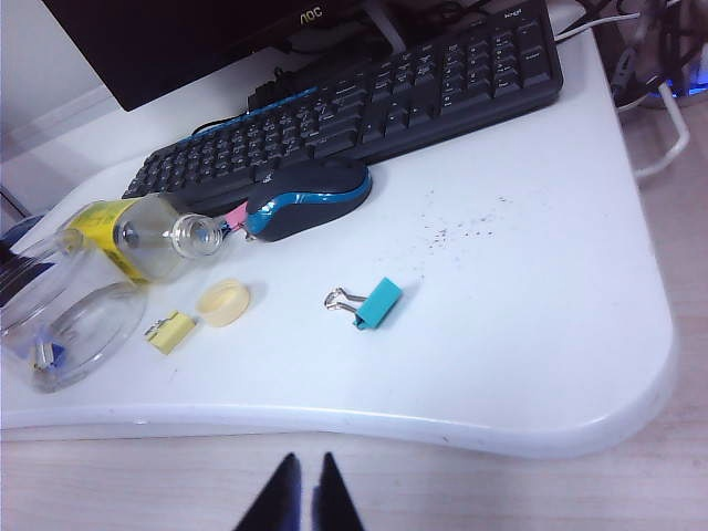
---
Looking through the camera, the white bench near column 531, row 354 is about 19.9 cm away.
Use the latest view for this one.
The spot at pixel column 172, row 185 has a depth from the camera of 49.2 cm.
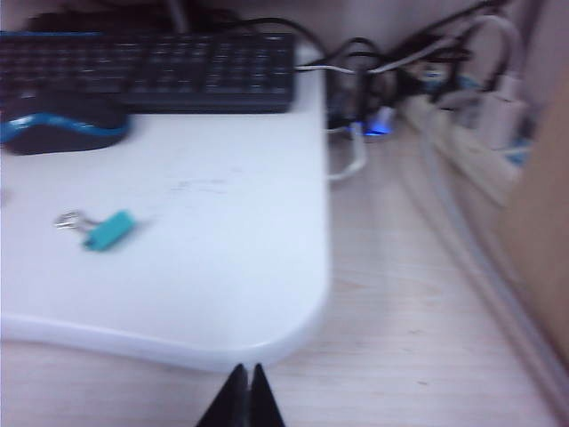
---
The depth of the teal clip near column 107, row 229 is 22.1 cm.
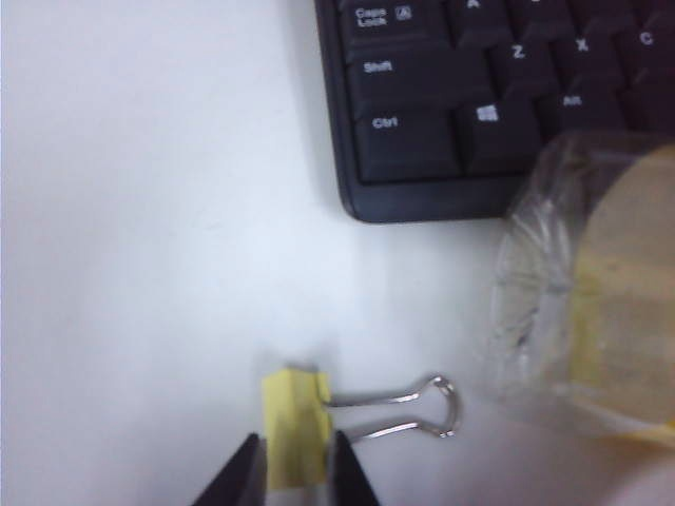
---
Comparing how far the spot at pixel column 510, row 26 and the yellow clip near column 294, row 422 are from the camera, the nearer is the yellow clip near column 294, row 422.
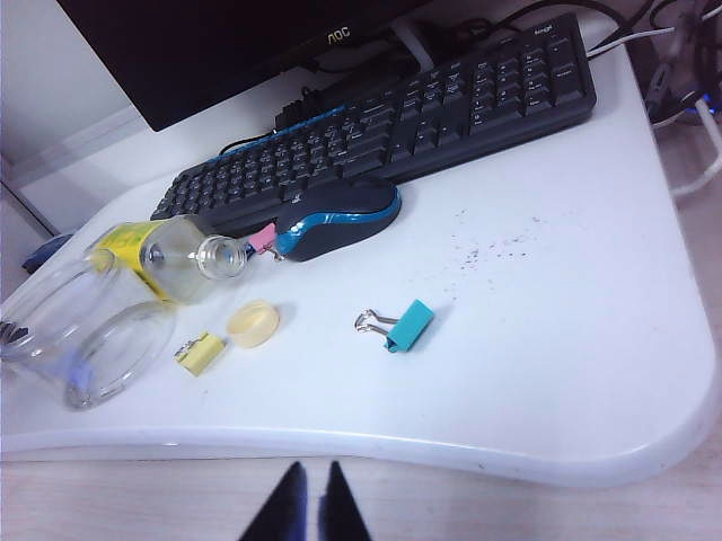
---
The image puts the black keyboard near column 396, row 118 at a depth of 42.7 cm.
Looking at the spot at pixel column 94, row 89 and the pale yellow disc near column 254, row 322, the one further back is the spot at pixel column 94, row 89.
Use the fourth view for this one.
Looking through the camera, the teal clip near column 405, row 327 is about 24.7 cm away.
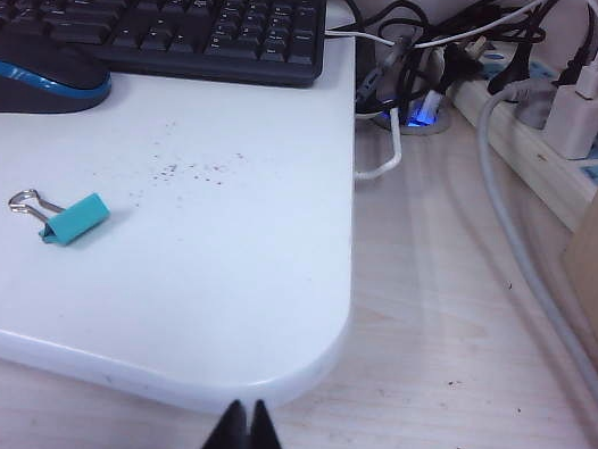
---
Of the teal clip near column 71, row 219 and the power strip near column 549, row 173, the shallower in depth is the teal clip.
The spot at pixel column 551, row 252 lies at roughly 33.1 cm from the camera.
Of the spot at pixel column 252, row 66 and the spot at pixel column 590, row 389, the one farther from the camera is the spot at pixel column 252, row 66.
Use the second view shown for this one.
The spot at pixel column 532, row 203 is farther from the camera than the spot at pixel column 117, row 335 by 8.5 cm.
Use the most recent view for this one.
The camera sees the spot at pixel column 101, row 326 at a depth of 19.5 cm.
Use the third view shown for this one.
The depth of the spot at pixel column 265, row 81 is 16.9 cm.
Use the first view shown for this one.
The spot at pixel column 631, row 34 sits 39.6 cm from the camera.
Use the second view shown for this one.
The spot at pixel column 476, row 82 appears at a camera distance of 46.1 cm.
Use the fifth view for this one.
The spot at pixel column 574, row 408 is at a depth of 24.7 cm.
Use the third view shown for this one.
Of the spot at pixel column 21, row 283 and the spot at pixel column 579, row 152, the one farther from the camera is the spot at pixel column 21, row 283.
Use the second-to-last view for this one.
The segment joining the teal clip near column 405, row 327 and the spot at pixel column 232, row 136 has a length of 53.7 cm.
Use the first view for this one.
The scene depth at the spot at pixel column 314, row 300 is 29.0 cm.
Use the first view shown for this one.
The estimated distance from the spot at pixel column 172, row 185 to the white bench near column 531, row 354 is 40.2 cm.
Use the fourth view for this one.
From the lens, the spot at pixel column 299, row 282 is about 35.1 cm away.
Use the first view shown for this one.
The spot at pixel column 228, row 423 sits 26.4 cm from the camera.
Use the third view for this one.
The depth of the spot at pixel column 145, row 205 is 14.9 cm.
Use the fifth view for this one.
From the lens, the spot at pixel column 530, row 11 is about 48.6 cm away.
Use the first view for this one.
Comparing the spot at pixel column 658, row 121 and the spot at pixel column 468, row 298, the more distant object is the spot at pixel column 658, row 121.
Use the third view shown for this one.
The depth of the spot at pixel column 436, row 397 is 12.4 cm.
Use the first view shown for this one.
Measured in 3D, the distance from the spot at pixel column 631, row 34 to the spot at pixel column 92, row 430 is 49.2 cm.
